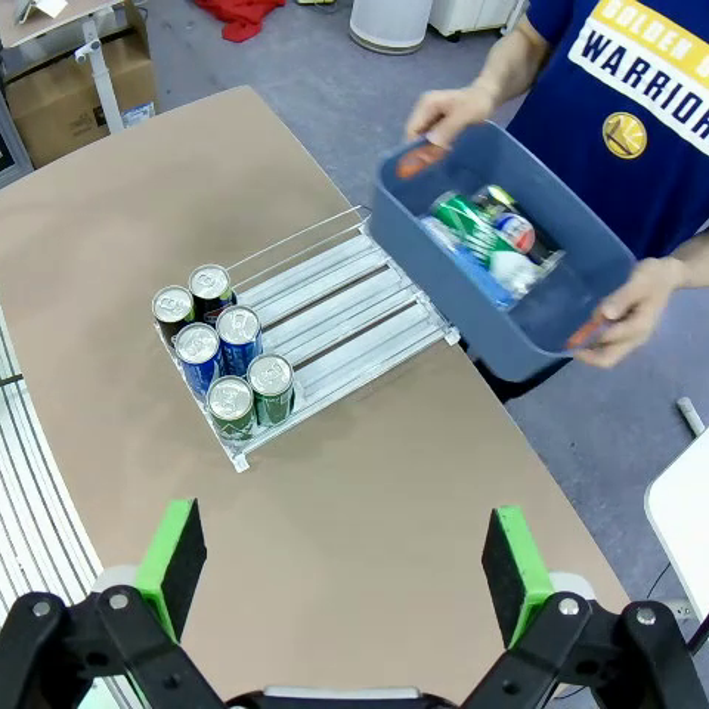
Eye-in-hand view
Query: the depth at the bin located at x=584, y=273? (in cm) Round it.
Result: 63
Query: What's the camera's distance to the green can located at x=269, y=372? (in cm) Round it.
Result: 59
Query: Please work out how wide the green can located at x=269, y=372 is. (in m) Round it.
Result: 0.04
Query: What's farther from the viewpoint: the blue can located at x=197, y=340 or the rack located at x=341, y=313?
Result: rack
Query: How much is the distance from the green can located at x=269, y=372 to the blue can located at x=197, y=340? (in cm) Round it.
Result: 9
